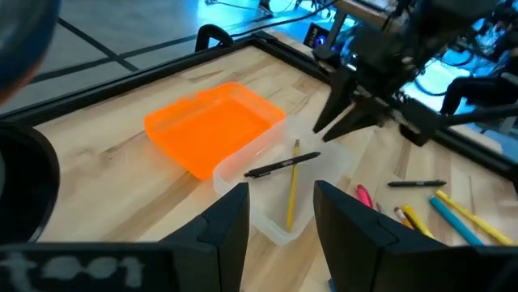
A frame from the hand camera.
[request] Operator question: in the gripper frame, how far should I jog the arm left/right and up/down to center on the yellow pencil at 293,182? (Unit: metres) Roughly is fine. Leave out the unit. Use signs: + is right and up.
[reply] (0.04, -0.13)
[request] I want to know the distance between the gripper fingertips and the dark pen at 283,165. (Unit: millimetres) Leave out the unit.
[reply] 306
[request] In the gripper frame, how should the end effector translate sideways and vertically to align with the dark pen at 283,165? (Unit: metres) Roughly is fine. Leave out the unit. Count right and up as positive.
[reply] (0.02, -0.11)
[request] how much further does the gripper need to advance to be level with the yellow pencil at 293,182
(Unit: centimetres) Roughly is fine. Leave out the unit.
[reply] 26
